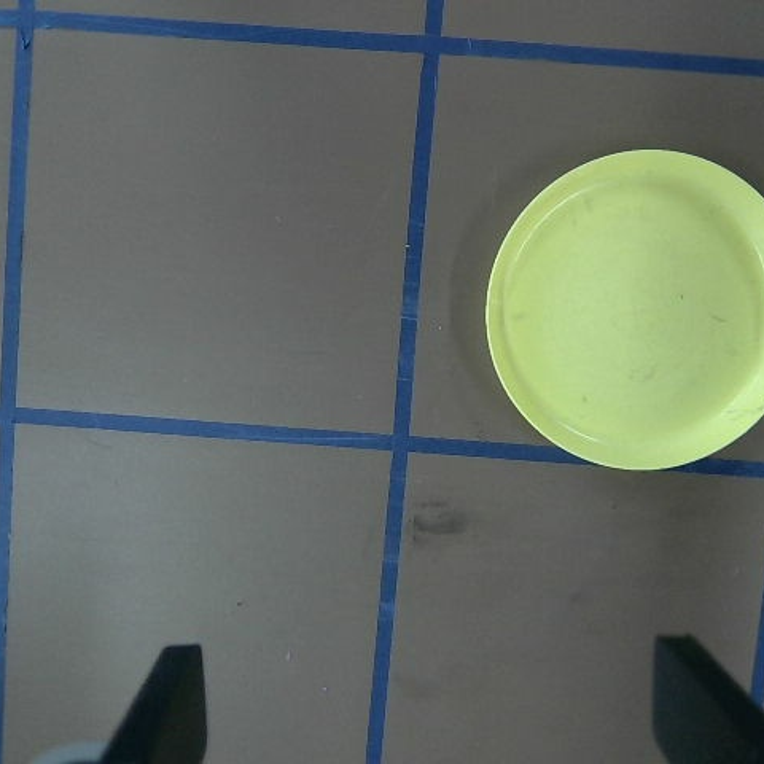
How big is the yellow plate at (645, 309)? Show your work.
True size: about 18.7 cm
Opposite edges: (531, 424), (760, 194)
Size in pixels = sqrt((760 - 531)^2 + (424 - 194)^2) = 325 px
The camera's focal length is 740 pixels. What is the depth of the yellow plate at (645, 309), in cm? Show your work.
Depth = focal length * true size / size in pixels = 740 * 18.7 / 325 = 42.6 cm
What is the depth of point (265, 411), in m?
0.453
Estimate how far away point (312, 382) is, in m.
0.451
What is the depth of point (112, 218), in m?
0.445
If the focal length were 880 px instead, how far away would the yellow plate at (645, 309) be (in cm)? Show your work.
Depth = focal length * true size / size in pixels = 880 * 18.7 / 325 = 50.6 cm
